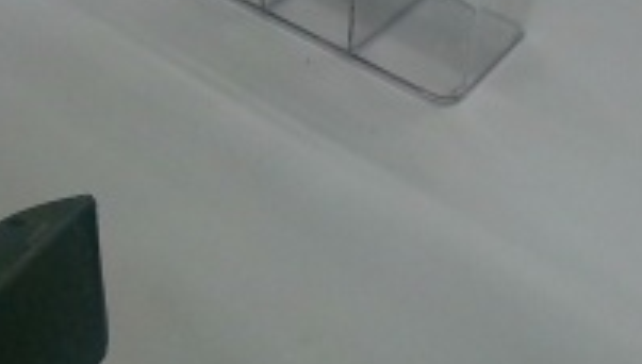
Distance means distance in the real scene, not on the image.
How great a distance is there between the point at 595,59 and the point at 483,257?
0.343 feet

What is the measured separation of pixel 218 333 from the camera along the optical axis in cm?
17.5

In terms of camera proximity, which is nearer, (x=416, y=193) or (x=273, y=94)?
(x=416, y=193)

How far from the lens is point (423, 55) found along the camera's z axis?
22.8 centimetres

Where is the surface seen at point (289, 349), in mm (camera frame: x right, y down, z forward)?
(-8, 41, 172)

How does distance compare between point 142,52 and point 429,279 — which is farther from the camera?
point 142,52

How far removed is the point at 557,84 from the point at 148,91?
0.462ft

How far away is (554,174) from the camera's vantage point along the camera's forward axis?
21.3cm

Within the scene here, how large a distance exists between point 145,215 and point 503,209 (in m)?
0.104

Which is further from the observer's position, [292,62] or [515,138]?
[292,62]

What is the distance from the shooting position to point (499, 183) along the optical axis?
21.0 centimetres

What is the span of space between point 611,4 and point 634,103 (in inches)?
2.32

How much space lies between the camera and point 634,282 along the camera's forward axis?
187 mm

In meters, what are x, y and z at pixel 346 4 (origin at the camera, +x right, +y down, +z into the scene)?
(0.009, -0.060, 0.235)

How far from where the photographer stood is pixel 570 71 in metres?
0.246

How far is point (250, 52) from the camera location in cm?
25.0

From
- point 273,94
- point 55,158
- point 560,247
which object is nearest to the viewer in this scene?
point 560,247

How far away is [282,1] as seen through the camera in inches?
10.11

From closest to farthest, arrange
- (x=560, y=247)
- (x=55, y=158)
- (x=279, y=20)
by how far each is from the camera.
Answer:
(x=560, y=247), (x=55, y=158), (x=279, y=20)

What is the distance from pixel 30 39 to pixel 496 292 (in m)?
0.186

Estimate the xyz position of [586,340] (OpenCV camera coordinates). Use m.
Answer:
(0.067, 0.040, 0.175)

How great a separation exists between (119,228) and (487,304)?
0.338 ft

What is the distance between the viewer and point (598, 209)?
20.4 cm
